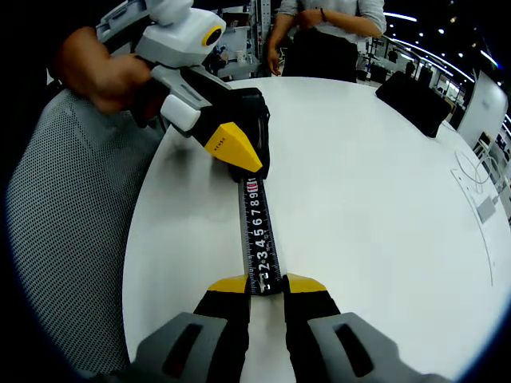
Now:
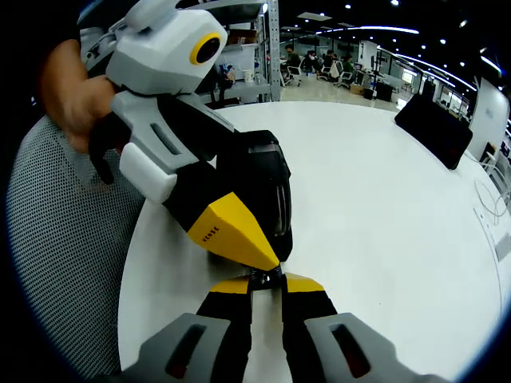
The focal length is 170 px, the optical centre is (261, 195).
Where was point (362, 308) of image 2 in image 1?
[338, 217]
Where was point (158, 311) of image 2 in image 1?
[170, 229]
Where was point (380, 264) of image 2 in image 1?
[351, 187]
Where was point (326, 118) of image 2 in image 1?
[311, 90]
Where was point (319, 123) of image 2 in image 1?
[304, 93]
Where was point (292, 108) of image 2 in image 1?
[281, 83]
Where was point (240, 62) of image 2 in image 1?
[233, 44]
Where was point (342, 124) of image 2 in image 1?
[324, 95]
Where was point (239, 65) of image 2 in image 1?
[232, 47]
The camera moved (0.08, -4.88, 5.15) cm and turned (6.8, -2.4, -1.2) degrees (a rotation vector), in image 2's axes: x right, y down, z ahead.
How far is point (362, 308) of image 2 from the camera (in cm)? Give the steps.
Same point in image 1: (338, 217)
Lens distortion: too large to triangulate
Estimated depth ≈ 9.5 cm
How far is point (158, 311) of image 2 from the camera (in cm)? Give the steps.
Same point in image 1: (170, 229)
Lens distortion: too large to triangulate
Estimated depth ≈ 9.9 cm
